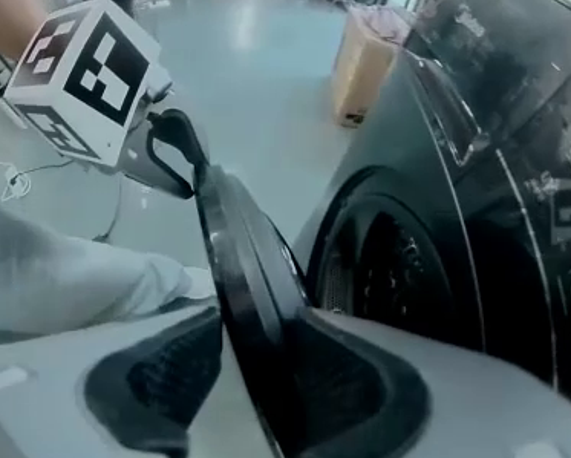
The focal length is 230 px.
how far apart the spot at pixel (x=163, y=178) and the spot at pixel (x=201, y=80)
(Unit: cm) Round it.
126 cm
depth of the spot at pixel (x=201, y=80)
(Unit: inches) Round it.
44 in
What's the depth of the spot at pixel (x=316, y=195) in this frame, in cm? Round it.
98 cm
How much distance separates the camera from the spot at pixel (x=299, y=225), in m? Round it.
0.92 m
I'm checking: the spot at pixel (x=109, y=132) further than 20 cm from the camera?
no
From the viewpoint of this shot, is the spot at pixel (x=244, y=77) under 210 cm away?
yes
